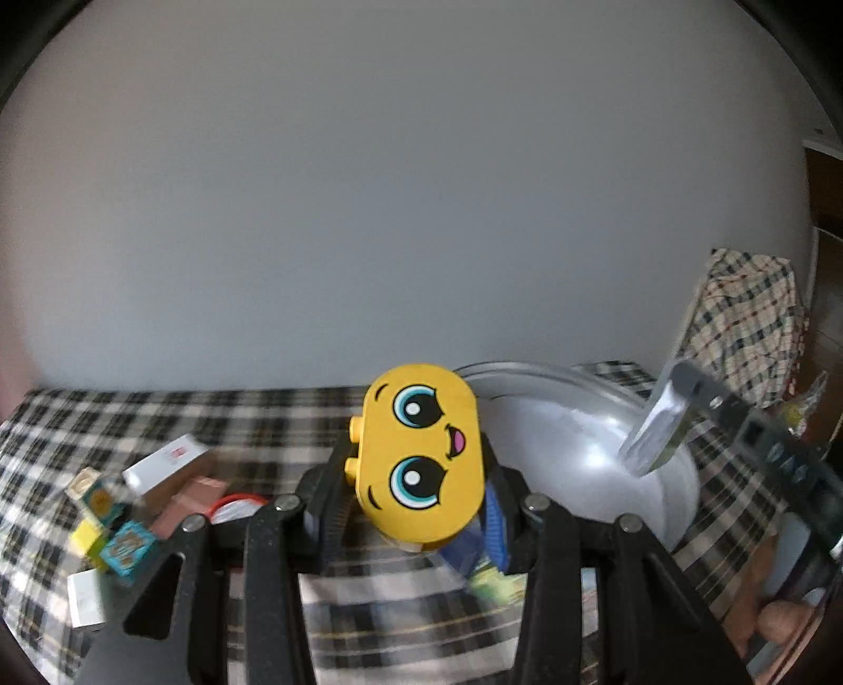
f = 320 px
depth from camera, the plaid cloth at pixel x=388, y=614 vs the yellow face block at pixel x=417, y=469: farther
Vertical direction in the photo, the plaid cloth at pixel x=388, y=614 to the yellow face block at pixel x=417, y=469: up.
